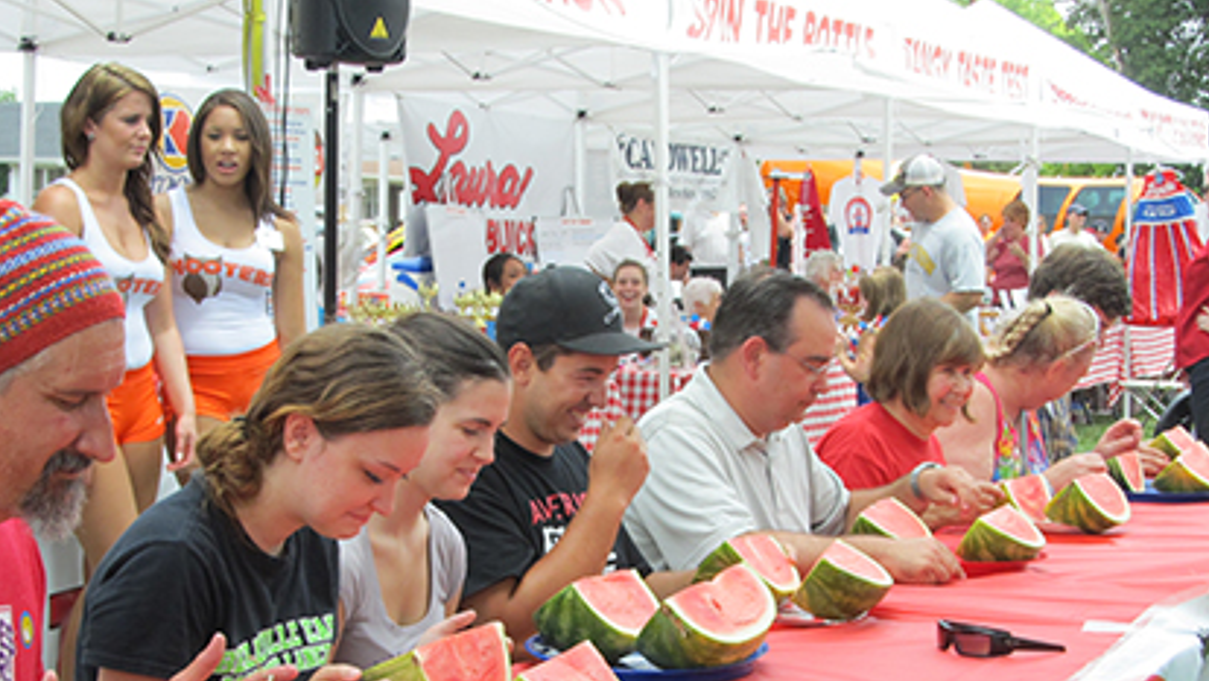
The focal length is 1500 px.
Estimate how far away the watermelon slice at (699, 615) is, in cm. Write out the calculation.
Edge pixels: (639, 652), (770, 590)
Actual size ≈ 25.6 cm
Size in pixels = √((770 - 639)² + (652 - 590)²) = 145 px
Depth = focal length × actual size / size in pixels = 1500 × 25.6 / 145 = 264.8 cm
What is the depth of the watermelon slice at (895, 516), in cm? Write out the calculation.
Edge pixels: (852, 524), (931, 533)
Actual size ≈ 21.0 cm
Size in pixels = √((931 - 852)² + (533 - 524)²) = 80 px
Depth = focal length × actual size / size in pixels = 1500 × 21.0 / 80 = 393.8 cm
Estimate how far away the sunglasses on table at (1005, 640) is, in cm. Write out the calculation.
Edge pixels: (937, 636), (1065, 651)
Actual size ≈ 24.2 cm
Size in pixels = √((1065 - 937)² + (651 - 636)²) = 129 px
Depth = focal length × actual size / size in pixels = 1500 × 24.2 / 129 = 281.4 cm
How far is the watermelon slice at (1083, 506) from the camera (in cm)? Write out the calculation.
Edge pixels: (1045, 509), (1131, 509)
Actual size ≈ 25.0 cm
Size in pixels = 1131 - 1045 = 86 px
Depth = focal length × actual size / size in pixels = 1500 × 25.0 / 86 = 436.0 cm
